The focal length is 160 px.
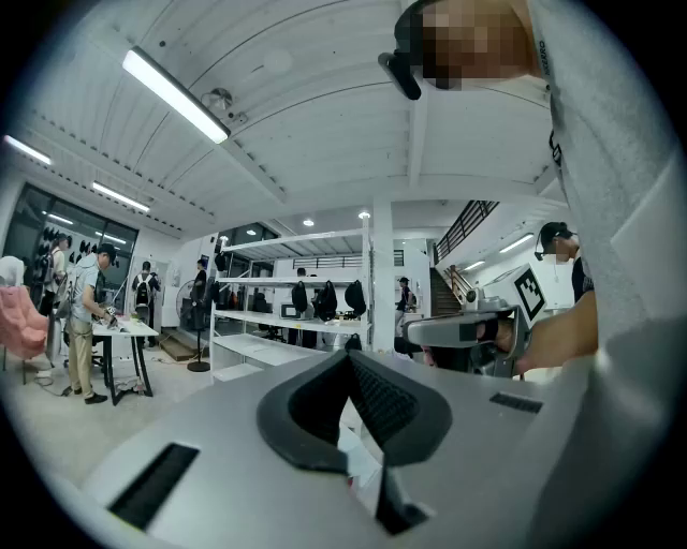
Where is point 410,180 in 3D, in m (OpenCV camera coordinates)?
(0.828, -1.164, 1.771)

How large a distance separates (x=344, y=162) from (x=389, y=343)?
2161 mm

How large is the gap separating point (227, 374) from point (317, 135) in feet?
10.243

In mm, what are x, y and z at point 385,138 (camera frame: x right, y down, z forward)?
(449, -1458, 1414)

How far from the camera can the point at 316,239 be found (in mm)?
1553

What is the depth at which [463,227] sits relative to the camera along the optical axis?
4214 mm

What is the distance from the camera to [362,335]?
1199 mm

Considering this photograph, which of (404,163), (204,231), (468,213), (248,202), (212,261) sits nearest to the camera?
(404,163)

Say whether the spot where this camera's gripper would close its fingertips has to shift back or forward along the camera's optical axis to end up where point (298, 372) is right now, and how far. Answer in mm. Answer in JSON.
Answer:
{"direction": "back", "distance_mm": 33}

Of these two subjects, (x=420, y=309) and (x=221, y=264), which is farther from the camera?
(x=420, y=309)

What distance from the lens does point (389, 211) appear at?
1.858 meters

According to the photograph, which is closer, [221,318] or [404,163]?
[404,163]

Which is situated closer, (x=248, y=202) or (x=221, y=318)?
(x=248, y=202)

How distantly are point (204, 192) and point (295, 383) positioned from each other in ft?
11.439

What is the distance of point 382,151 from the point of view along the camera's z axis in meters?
1.588

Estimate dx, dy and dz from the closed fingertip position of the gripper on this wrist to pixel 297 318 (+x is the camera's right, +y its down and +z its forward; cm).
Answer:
(-48.3, 41.4, 147.6)

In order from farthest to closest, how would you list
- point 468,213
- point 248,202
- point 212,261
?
point 212,261 > point 468,213 > point 248,202

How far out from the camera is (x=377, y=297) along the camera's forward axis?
64.81 inches

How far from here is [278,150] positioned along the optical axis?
157.6 centimetres

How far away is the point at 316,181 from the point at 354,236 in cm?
130.7

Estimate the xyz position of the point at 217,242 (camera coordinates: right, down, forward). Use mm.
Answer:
(-4476, -1087, 4793)

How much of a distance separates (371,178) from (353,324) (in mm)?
1920

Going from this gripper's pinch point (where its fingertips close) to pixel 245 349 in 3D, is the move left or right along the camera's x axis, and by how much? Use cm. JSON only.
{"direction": "left", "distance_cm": 113.9}

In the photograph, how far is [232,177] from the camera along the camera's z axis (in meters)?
1.905

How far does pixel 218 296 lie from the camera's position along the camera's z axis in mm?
1779

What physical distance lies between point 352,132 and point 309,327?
1986 millimetres

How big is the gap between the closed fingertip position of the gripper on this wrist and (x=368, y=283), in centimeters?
118.9
